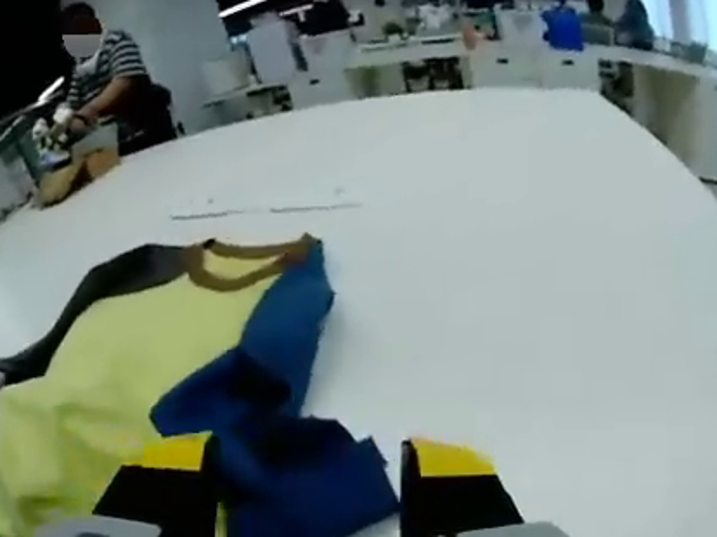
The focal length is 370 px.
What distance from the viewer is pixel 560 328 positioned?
8.13 inches

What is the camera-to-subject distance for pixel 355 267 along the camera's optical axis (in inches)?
11.74

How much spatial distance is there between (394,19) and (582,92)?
4.740 meters

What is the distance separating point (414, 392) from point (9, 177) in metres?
6.008

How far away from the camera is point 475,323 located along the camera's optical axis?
22.7cm

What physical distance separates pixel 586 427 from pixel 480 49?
2.180 m

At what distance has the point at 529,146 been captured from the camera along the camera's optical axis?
449mm

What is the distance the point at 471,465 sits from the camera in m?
0.087

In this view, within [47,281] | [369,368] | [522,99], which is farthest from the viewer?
[522,99]

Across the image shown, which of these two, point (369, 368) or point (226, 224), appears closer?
point (369, 368)

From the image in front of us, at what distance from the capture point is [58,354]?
22.8 cm

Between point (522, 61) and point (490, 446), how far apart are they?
2.187m

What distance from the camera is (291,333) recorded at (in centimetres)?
20.0

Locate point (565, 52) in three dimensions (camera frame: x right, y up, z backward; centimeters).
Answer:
(123.9, 119.9, -159.5)

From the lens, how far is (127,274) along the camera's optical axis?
319 mm

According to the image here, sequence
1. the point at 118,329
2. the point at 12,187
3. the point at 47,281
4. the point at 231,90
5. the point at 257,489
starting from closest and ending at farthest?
the point at 257,489
the point at 118,329
the point at 47,281
the point at 231,90
the point at 12,187

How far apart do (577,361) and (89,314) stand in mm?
392

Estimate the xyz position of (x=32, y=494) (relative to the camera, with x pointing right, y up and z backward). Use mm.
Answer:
(-151, -113, -98)

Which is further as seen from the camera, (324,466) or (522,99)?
(522,99)

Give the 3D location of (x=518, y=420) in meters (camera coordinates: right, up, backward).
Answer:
(0.084, -0.075, -0.164)

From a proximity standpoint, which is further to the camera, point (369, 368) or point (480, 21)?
point (480, 21)

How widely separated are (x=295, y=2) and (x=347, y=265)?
17.409 feet

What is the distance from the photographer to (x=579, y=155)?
1.333 ft
